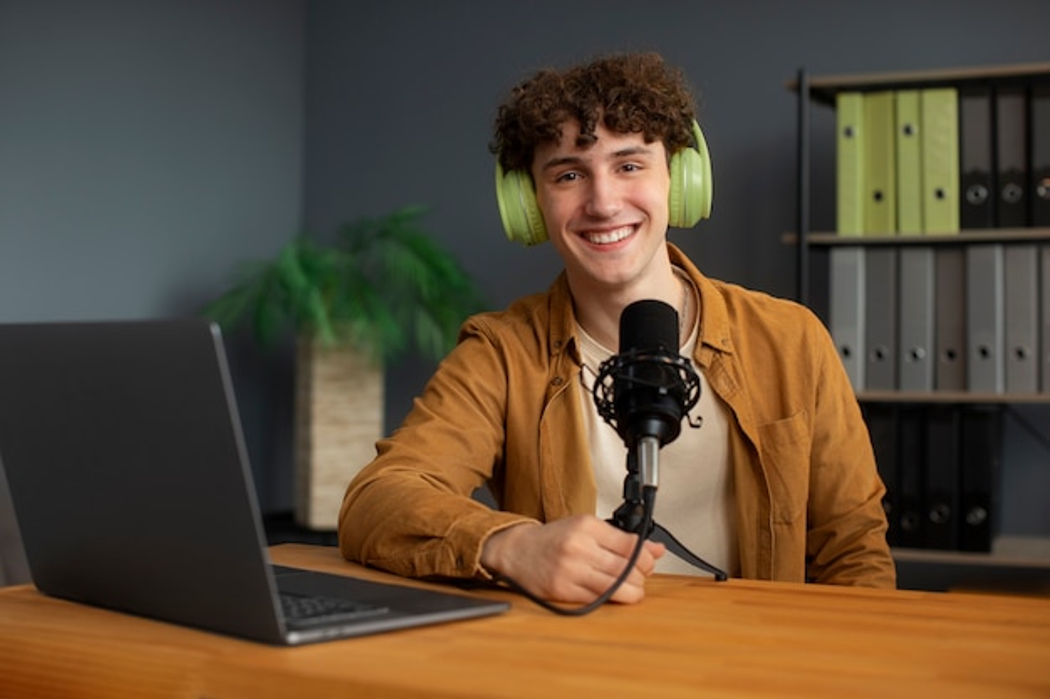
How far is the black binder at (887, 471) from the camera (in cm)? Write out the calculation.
Endpoints: (869, 402), (897, 544)
Physical span ≈ 36.3 cm
Span in pixels = sqrt((897 - 869)^2 + (544 - 402)^2) = 145 px
Focal length ≈ 1380 px
Distance from the camera = focal length * physical span / span in pixels = 1380 * 36.3 / 145 = 345.5 cm
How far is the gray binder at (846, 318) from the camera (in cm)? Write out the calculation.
Endpoints: (854, 247), (854, 391)
Physical span ≈ 36.5 cm
Span in pixels = 391 - 247 = 144 px
Distance from the camera = focal length * physical span / span in pixels = 1380 * 36.5 / 144 = 349.8 cm
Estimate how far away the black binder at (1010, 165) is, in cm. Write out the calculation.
Endpoints: (1010, 88), (1012, 227)
Physical span ≈ 34.3 cm
Span in pixels = sqrt((1012 - 1010)^2 + (227 - 88)^2) = 139 px
Distance from the camera = focal length * physical span / span in pixels = 1380 * 34.3 / 139 = 340.5 cm
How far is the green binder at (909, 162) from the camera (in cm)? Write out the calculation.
Endpoints: (907, 90), (910, 235)
Physical span ≈ 36.3 cm
Span in pixels = sqrt((910 - 907)^2 + (235 - 90)^2) = 145 px
Distance from the camera = focal length * physical span / span in pixels = 1380 * 36.3 / 145 = 345.5 cm
